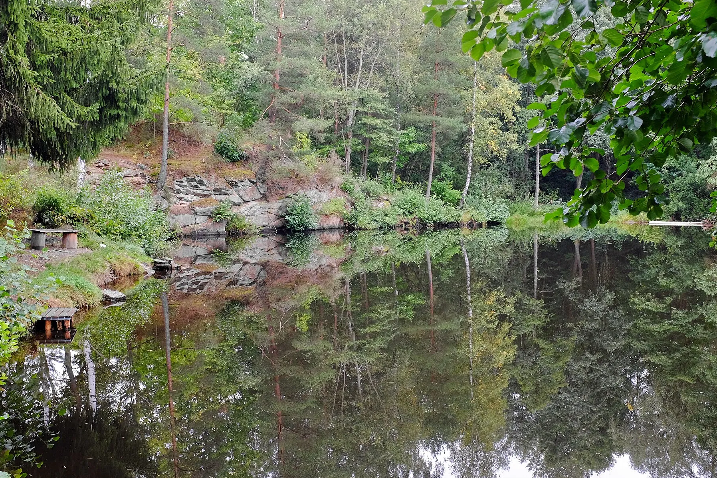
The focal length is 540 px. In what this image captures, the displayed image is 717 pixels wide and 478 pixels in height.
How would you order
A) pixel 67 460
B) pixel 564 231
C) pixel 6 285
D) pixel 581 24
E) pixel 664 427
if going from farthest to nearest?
pixel 564 231, pixel 6 285, pixel 664 427, pixel 67 460, pixel 581 24

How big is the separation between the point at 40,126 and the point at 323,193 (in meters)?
19.5

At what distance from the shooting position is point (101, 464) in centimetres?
372

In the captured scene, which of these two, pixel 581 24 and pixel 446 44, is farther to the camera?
pixel 446 44

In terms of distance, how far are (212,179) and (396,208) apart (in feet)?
35.6

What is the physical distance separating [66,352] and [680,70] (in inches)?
262

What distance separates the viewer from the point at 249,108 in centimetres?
2757

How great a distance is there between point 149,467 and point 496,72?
1352 inches

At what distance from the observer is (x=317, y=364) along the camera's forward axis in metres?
6.21

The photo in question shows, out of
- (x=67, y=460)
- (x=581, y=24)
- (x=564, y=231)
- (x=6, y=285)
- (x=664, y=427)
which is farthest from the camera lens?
(x=564, y=231)

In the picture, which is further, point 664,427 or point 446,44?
point 446,44

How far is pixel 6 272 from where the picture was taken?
5600 mm

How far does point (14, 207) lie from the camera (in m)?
10.9

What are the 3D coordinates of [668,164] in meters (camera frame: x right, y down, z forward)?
(18.46, -4.42, 32.84)

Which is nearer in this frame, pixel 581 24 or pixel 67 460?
pixel 581 24

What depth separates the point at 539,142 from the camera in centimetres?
167

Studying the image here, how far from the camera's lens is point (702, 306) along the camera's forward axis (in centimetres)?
891

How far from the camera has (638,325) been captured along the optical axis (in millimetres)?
7889

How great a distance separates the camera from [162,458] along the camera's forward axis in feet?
12.7

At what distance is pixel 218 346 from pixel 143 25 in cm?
715

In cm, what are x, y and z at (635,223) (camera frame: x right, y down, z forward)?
(1563, -89, 3102)

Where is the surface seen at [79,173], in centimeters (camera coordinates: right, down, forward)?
(-849, -199, 1623)

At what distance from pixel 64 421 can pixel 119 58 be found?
7066 mm
